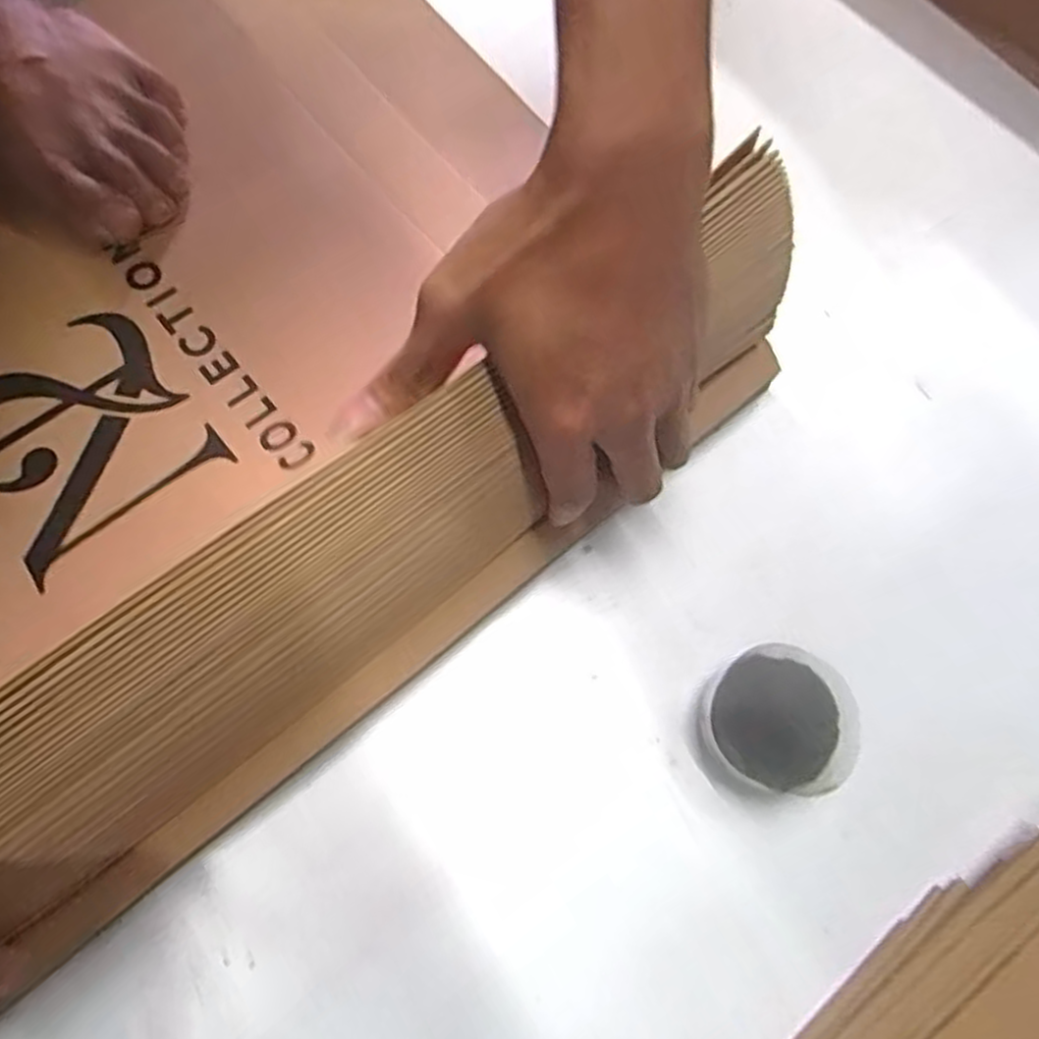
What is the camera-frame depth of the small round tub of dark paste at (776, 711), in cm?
33.7
